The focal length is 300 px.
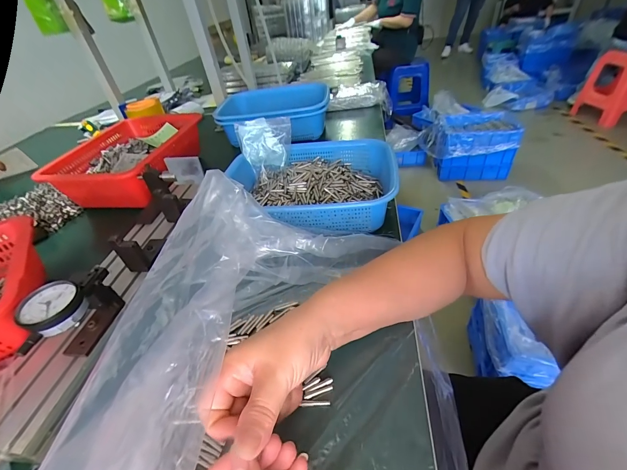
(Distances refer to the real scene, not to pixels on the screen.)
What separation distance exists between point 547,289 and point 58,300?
467mm

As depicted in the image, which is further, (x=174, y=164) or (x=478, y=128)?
(x=478, y=128)

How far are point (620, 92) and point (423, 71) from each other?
3.981 ft

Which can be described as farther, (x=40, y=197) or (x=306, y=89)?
(x=306, y=89)

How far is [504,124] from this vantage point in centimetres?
165.3

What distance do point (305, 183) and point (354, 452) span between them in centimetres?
36.2

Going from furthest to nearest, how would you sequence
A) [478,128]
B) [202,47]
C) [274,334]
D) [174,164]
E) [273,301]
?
[478,128], [202,47], [174,164], [273,301], [274,334]

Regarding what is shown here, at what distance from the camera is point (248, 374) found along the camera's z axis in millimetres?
235

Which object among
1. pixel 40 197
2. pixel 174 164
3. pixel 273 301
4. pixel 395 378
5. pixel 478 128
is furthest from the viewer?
pixel 478 128

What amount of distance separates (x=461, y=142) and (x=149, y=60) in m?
1.523

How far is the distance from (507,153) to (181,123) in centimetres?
166.7

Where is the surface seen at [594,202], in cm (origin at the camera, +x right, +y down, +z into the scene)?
(21.9, -2.6, 23.4)

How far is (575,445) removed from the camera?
20.2cm

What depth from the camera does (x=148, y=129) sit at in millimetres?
794

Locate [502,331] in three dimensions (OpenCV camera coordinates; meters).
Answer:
(0.477, 0.243, 0.755)

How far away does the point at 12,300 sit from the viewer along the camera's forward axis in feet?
1.069

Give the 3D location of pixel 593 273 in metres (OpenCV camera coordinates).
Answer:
(0.214, 0.030, 0.229)

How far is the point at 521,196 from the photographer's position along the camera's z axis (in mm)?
1267

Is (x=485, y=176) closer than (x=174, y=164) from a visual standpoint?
No

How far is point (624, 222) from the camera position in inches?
8.29

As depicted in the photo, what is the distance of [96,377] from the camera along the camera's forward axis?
0.688ft

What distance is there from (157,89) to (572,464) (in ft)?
6.030

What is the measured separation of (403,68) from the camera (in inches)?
91.07
